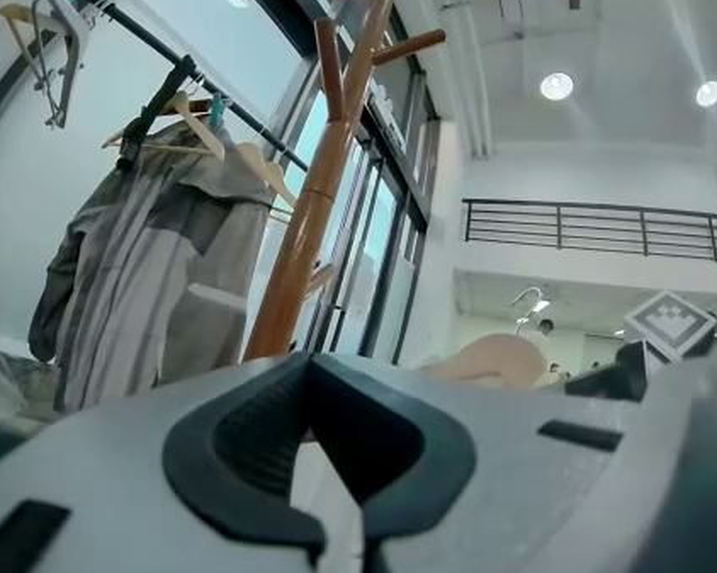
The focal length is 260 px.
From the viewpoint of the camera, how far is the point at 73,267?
36.8 cm

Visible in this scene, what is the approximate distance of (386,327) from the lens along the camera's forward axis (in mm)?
2836

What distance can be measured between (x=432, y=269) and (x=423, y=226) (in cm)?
57.9

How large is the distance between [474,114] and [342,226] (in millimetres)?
3797

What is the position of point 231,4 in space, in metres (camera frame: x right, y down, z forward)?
(-0.538, -1.302, 0.648)

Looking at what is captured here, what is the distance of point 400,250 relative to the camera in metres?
2.905

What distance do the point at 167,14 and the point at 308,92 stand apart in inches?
30.06

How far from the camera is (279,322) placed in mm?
197

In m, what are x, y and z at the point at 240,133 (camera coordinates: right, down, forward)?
(-0.499, -0.654, 0.897)

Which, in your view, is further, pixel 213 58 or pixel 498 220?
pixel 498 220

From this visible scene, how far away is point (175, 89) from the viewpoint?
0.342 meters

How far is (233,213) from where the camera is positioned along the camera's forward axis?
0.405 metres

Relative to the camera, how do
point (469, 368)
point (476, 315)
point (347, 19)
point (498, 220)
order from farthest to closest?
point (476, 315) > point (498, 220) > point (347, 19) > point (469, 368)

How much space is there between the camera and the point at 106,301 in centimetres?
36.7

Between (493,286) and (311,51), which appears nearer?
(311,51)

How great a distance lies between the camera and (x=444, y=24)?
88.58 inches

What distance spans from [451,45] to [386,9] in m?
3.822

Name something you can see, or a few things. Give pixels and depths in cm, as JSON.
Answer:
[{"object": "coat rack", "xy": [301, 225], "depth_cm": 20.2}]
